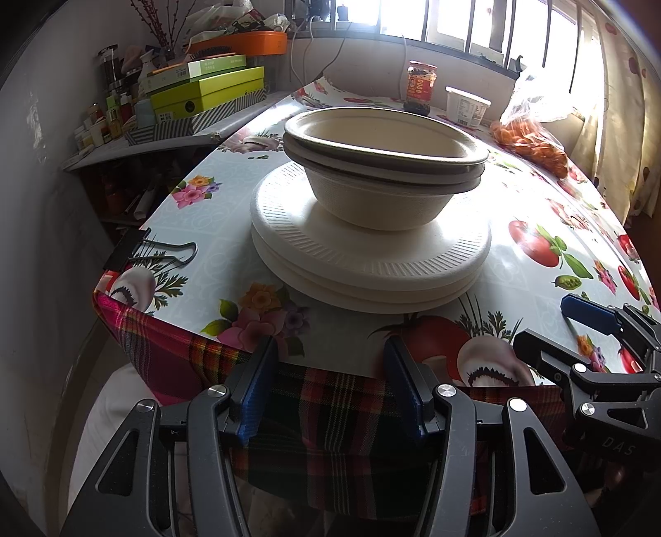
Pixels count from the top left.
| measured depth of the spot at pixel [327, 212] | 0.17 m. |
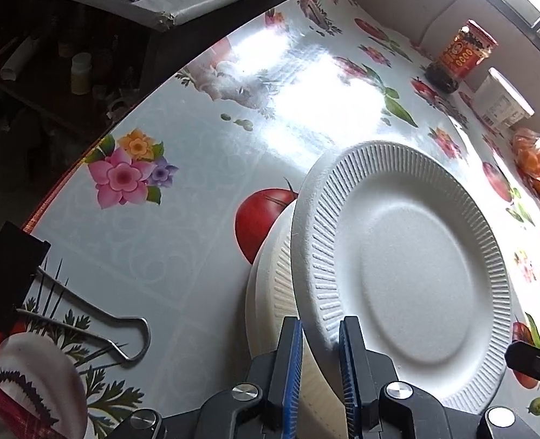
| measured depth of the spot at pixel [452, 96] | 0.50 m. |
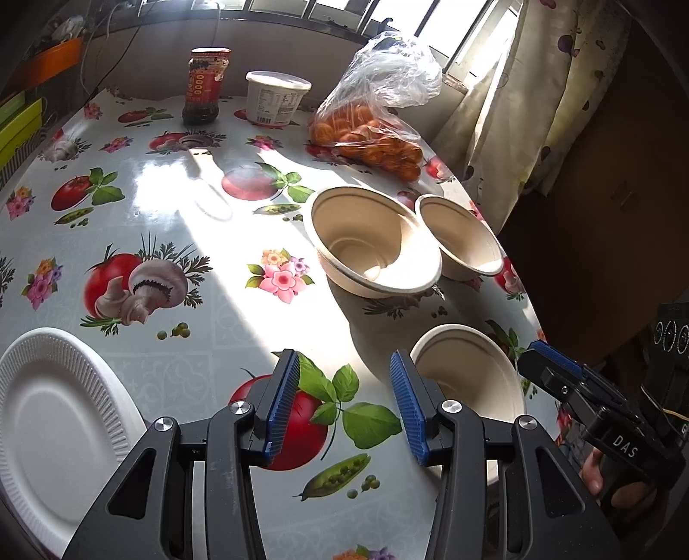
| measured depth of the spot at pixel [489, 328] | 0.28 m. |
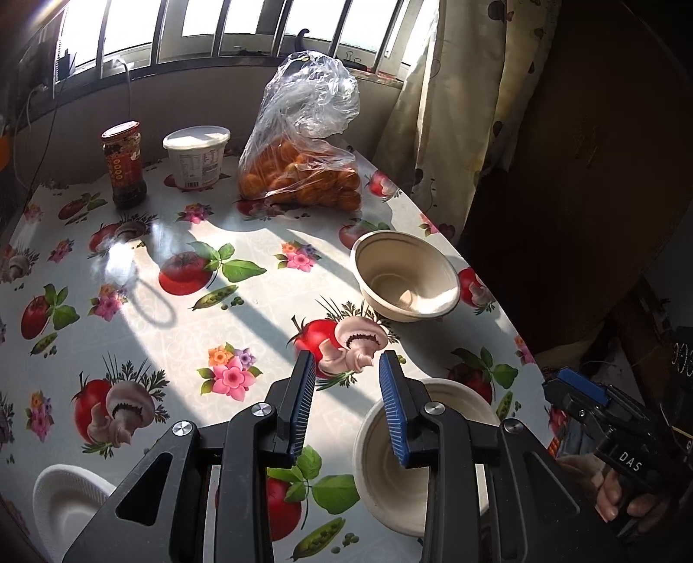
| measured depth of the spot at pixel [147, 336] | 0.21 m. |
